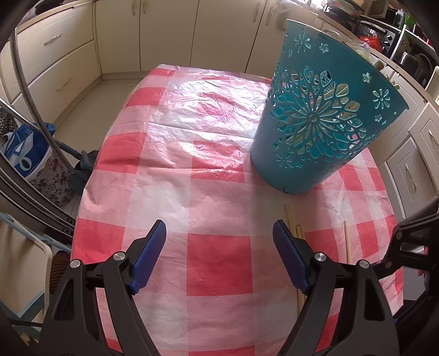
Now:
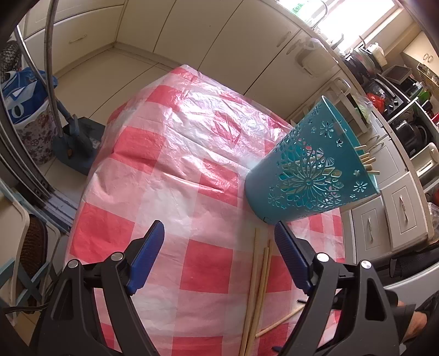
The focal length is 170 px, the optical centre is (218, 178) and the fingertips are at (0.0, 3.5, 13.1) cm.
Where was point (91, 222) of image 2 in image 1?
[84, 236]
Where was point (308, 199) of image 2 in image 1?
[323, 142]
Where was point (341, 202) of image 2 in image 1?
[368, 133]
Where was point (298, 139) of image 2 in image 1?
[280, 73]
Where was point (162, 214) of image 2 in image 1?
[154, 211]
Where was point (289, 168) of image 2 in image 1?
[284, 112]
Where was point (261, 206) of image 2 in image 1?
[274, 174]
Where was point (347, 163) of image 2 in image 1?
[347, 68]
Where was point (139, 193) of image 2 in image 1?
[126, 195]
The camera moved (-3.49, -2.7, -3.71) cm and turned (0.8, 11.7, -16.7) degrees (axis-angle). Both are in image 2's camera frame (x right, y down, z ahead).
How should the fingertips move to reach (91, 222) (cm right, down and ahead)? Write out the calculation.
Match in image 1: (84, 236)
Lens distortion: too large to triangulate
Depth ≈ 12.1 cm
Right of the camera ≈ -11.9 cm
Down from the camera ≈ 4.2 cm
From the fingertips = (right, down, depth) − fingertips = (-11.9, 4.2, 12.1) − (0.0, 3.5, 13.1) = (-11.9, 0.7, -1.0) cm
Is that point where the fingertips would close? no
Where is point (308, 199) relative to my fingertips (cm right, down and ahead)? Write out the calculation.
Match in image 1: (323, 142)
Lens distortion: too large to triangulate
Depth ≈ 16.1 cm
Right of the camera ≈ 9.6 cm
Down from the camera ≈ 2.3 cm
From the fingertips = (right, down, depth) − fingertips = (9.6, 2.3, 16.1) − (0.0, 3.5, 13.1) = (9.6, -1.2, 3.0) cm
Is that point where the fingertips would close? no
